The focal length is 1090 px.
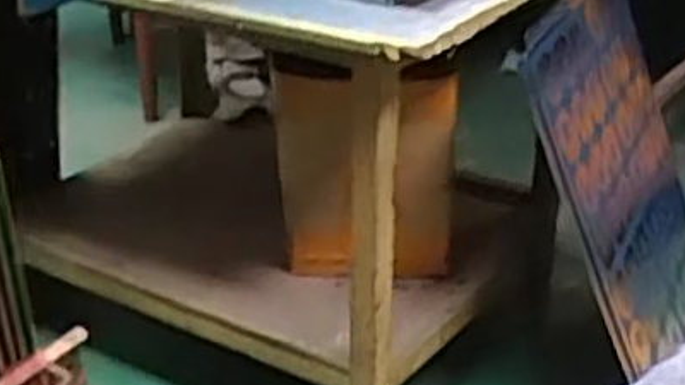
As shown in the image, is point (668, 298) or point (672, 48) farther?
point (672, 48)

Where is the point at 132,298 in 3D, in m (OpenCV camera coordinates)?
(-0.221, 0.114, 1.182)

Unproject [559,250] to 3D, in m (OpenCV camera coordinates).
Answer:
(0.285, 0.076, 1.417)

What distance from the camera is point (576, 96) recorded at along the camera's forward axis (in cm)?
113.2

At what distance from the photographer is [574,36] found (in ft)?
3.75

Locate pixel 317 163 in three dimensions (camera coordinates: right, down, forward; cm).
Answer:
(-2.4, -2.9, 111.9)

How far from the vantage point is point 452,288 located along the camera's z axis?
117.5 cm

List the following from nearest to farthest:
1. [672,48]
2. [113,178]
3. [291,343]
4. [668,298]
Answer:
1. [291,343]
2. [668,298]
3. [113,178]
4. [672,48]

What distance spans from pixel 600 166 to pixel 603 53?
165mm

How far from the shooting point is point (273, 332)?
111.2 cm

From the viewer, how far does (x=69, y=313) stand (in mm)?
1210

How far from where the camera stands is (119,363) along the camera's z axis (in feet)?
4.00

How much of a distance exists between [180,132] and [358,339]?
0.60 meters

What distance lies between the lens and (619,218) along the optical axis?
3.780 ft

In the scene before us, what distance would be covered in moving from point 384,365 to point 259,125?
0.62 meters

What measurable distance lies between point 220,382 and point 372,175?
1.184 ft

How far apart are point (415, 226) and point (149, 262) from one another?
28.8 cm

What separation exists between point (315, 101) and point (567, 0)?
28.6 cm

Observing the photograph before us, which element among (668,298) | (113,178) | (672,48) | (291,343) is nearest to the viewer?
(291,343)

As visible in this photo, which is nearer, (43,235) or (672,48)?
(43,235)

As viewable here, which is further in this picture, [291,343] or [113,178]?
[113,178]

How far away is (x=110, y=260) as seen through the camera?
1.19 metres

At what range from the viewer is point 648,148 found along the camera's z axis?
4.390ft
